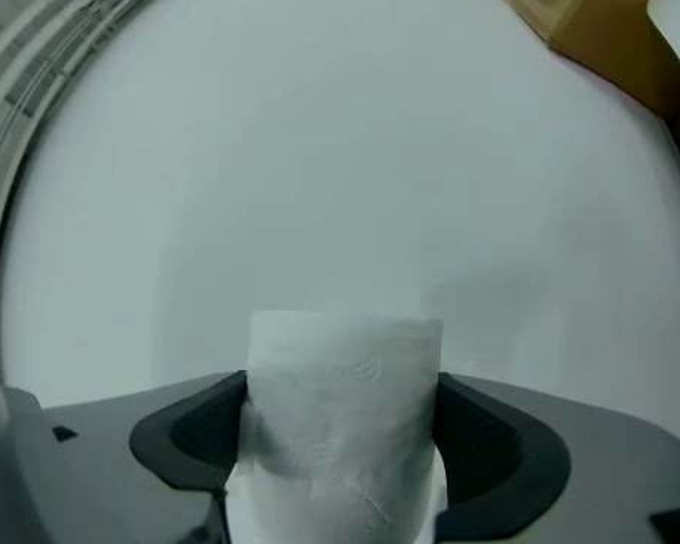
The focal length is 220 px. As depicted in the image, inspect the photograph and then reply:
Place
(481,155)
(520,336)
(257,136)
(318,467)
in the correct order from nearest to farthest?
(318,467), (520,336), (481,155), (257,136)

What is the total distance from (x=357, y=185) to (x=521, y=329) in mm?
234

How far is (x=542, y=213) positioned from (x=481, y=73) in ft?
0.771

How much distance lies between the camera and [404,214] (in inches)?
8.68

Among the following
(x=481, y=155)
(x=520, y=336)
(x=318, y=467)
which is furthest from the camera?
(x=481, y=155)

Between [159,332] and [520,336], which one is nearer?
[520,336]

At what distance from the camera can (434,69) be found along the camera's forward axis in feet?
0.789

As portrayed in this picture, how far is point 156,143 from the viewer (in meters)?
0.276

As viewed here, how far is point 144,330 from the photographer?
23.4 centimetres

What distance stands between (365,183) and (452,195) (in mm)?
95

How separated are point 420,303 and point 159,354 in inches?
12.24

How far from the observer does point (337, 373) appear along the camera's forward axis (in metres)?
0.072

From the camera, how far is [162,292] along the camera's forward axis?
9.38 inches

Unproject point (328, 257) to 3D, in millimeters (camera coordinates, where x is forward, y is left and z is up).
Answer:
(224, 11, 14)

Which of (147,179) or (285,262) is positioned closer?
(285,262)

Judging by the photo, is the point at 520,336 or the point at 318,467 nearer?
the point at 318,467

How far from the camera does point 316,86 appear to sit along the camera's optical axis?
0.841ft

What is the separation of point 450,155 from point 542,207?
0.422 ft

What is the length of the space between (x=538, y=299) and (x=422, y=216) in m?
0.158

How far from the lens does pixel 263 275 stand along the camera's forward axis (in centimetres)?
22.9

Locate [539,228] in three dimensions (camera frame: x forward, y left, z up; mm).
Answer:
(201, -228, 48)

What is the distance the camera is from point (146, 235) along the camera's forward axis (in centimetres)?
25.2

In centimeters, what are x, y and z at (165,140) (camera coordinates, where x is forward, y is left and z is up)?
(27.4, 28.2, 20.7)
